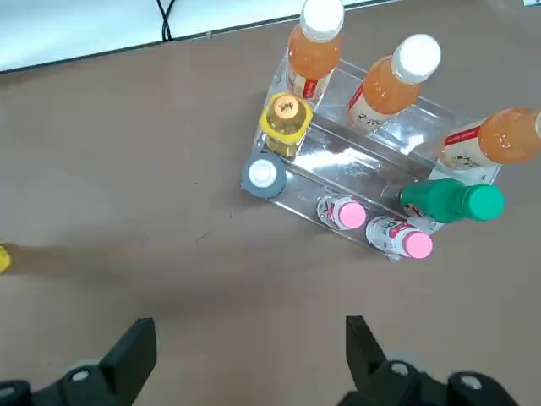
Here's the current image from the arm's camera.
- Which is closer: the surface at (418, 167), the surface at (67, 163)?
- the surface at (418, 167)
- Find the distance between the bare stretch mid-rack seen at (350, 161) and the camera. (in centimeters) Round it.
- 63 cm
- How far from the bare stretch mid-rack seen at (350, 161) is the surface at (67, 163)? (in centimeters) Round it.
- 59 cm
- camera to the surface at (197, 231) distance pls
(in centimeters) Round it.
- 69 cm
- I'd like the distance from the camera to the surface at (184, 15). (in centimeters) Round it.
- 68 cm
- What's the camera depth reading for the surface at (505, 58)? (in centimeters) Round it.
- 65 cm
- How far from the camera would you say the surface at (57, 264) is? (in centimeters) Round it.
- 70 cm
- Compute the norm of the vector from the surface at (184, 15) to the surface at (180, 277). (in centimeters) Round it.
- 55 cm
